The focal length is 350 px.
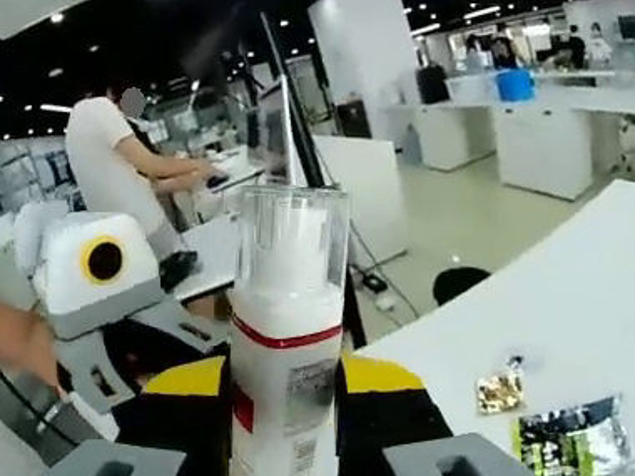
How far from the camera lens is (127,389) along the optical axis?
0.15 meters

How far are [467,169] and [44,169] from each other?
5.70 meters

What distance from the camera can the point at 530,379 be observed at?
382 mm

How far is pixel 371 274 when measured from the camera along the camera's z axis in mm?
2097

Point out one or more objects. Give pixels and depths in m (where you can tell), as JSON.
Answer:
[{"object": "sachet", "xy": [577, 441]}, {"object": "person", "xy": [122, 162], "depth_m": 1.090}]

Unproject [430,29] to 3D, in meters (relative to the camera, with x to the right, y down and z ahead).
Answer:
(1.917, -3.307, 4.798)

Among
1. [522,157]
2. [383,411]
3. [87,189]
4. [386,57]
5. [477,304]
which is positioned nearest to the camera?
[383,411]

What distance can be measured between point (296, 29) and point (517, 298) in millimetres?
5411

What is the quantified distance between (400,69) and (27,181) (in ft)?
18.07

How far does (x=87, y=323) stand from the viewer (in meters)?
0.17

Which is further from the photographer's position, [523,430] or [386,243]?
[386,243]

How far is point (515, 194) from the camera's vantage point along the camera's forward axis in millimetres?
2606

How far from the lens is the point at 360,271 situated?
220.9 cm

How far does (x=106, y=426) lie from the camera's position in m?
0.13

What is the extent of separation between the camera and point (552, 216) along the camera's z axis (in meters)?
2.11

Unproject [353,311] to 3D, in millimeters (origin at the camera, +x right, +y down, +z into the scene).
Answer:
(83, 168, 795)

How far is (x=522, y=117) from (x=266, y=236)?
2.94 meters

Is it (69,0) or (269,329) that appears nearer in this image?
(269,329)
